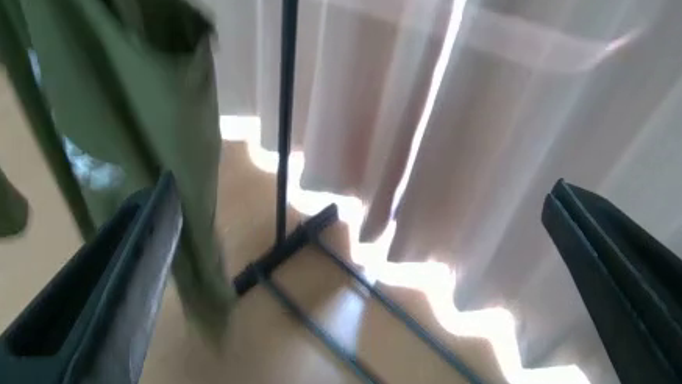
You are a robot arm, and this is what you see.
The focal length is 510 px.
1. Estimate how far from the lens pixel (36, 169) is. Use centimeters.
123.4 centimeters
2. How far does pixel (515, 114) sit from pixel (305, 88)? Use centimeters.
44.5 centimeters
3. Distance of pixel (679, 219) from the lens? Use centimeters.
65.8 centimeters
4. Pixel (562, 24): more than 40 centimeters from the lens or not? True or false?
True
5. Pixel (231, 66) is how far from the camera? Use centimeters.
111.4 centimeters
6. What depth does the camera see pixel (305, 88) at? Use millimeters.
1017 millimeters
